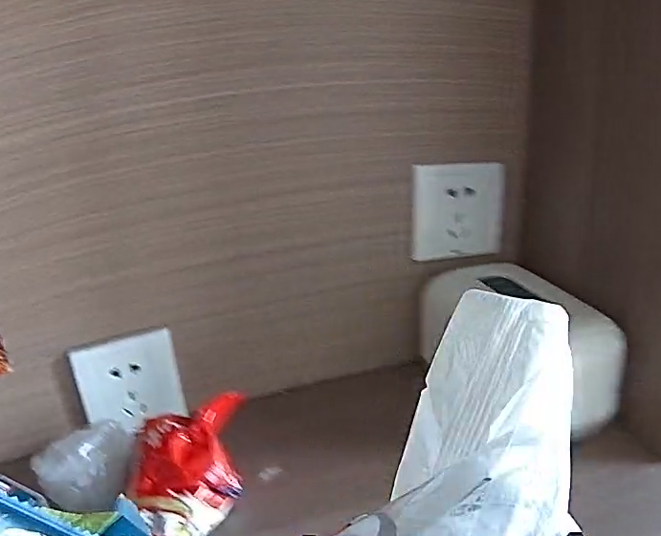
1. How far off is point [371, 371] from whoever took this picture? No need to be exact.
About 54 centimetres.
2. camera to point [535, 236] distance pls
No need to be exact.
I'd estimate 51 centimetres.
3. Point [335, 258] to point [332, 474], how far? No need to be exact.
Best guess: 18 centimetres.
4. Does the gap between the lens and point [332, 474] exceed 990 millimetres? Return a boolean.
False
